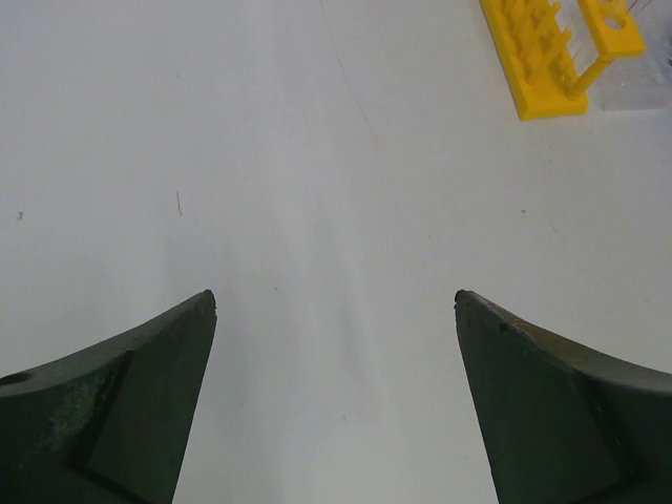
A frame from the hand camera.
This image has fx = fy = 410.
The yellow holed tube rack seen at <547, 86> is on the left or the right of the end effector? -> Right
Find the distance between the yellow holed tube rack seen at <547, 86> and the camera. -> 17.4 in
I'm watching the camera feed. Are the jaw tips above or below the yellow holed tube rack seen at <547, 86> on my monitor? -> Below
